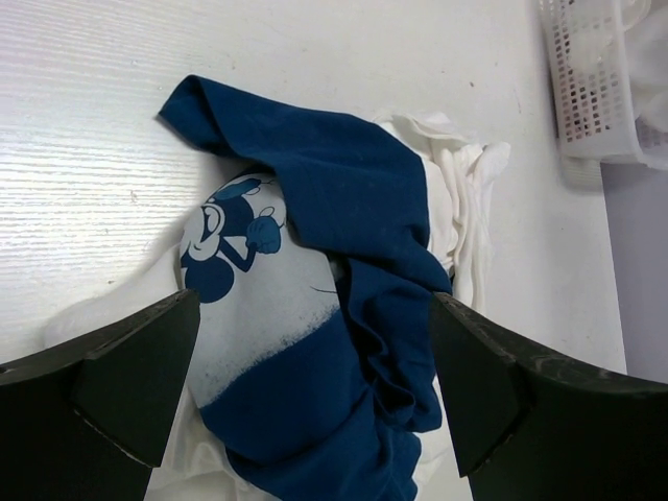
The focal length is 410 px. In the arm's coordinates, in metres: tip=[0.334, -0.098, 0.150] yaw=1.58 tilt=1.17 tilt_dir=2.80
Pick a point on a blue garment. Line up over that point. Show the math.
Blue garment: pixel (316, 423)
Going straight down, the gripper lands at: (218, 306)
Gap right in the picture ≈ 0.045 m
Gap up in the picture ≈ -0.059 m
Picture right, in the arm's axes = (cos(yaw), sin(yaw)) = (cos(1.58), sin(1.58)) = (-0.009, 1.000)
Picture up, in the arm's axes = (-sin(yaw), cos(yaw)) = (-1.000, -0.009)
Move = gap right × picture right + gap up × picture up = 0.045 × (-0.009, 1.000) + (-0.059) × (-1.000, -0.009) = (0.059, 0.046) m
Target = tip + move = (0.334, -0.098) + (0.059, 0.046) = (0.393, -0.052) m
Length of the move = √(0.059² + 0.046²) = 0.075 m
Lined up already (within 0.02 m)? 0.075 ≥ 0.02, so no
